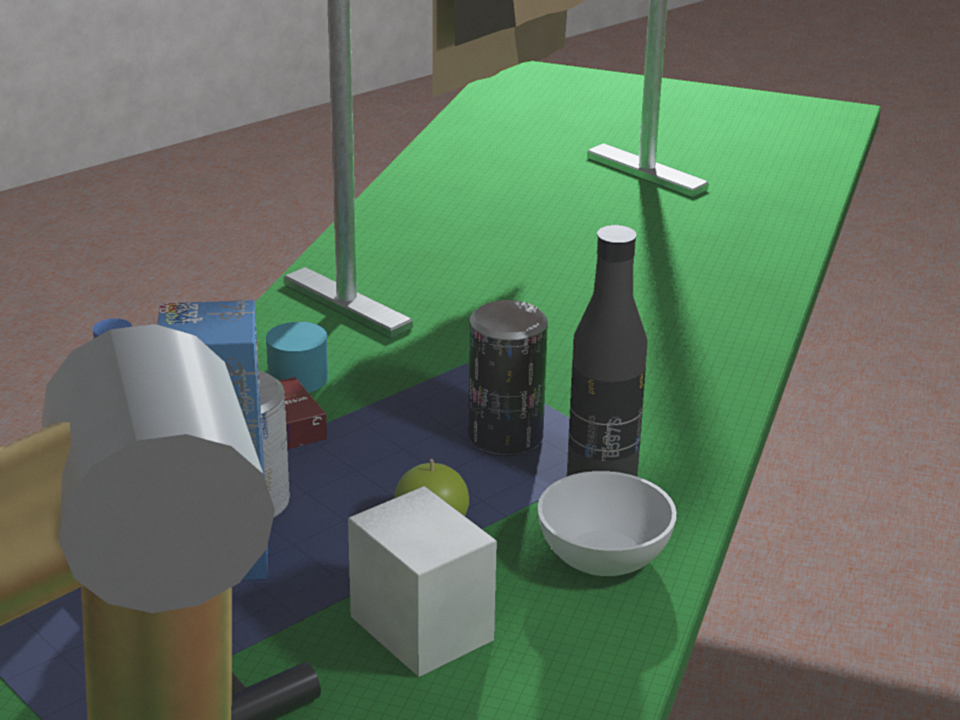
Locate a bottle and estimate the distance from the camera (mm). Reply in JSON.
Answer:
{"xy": [608, 365], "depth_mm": 1340}

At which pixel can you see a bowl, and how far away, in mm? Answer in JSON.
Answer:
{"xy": [606, 521], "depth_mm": 1363}

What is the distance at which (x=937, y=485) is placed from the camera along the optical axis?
290.8cm

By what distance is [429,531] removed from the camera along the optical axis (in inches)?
47.60

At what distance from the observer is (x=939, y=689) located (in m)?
2.448

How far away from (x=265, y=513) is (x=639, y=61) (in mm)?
4120

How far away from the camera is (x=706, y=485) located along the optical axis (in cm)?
142.8

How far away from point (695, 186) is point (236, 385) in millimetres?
864

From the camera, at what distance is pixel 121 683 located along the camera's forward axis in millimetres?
802

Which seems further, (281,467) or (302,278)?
(302,278)

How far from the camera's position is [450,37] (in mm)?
1684

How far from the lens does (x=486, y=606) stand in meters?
1.225

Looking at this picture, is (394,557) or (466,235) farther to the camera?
(466,235)

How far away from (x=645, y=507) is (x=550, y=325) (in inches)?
14.05

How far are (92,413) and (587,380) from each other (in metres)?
0.659

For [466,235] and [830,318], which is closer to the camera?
[466,235]

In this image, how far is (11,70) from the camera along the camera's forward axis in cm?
380.7

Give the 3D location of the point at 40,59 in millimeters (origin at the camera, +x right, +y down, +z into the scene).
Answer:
(-999, -683, 3843)

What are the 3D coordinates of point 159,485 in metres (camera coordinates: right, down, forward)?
(-0.138, 0.054, 0.729)
